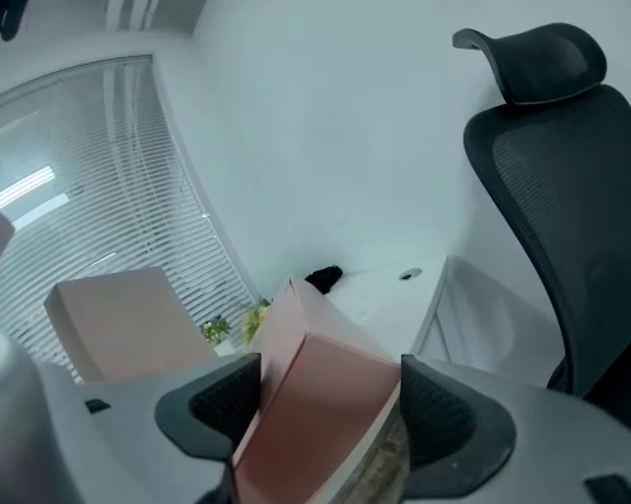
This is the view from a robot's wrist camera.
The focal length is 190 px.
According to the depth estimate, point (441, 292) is 0.37 meters from the camera.
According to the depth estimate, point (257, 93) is 0.68 meters from the camera.
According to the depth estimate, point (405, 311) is 0.35 meters from the camera.
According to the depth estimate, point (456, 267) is 0.47 meters from the camera.
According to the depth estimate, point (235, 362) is 0.07 meters from the camera.
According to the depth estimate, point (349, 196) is 0.62 meters from the camera.
